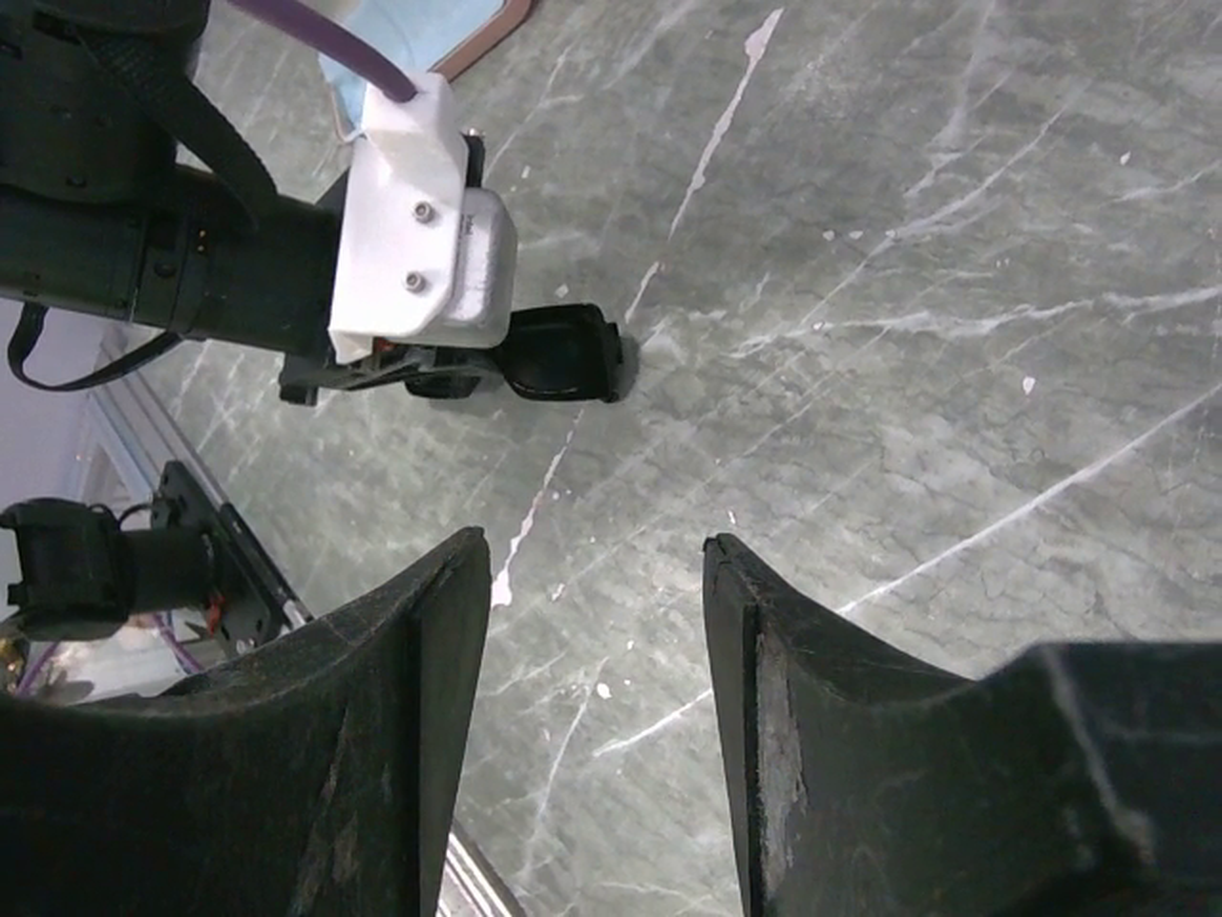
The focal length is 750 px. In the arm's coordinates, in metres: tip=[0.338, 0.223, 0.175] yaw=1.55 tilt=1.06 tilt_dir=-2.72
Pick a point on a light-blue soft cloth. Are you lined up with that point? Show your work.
Light-blue soft cloth: pixel (413, 33)
Where the gripper would land, going straight down: (882, 508)
Error right in the image ~ -0.274 m
Error up in the image ~ 0.272 m
Image right, in the arm's axes = (cos(yaw), sin(yaw)) = (cos(1.55), sin(1.55)) = (0.021, 1.000)
Image up, in the arm's axes = (-sin(yaw), cos(yaw)) = (-1.000, 0.021)
Move = error right * image right + error up * image up = -0.274 * (0.021, 1.000) + 0.272 * (-1.000, 0.021) = (-0.278, -0.268) m
Target = tip + move = (0.338, 0.223) + (-0.278, -0.268) = (0.060, -0.045) m
Distance to move = sqrt((-0.278)**2 + (-0.268)**2) = 0.386 m
Lined up (within 0.02 m)? 0.386 >= 0.02, so no
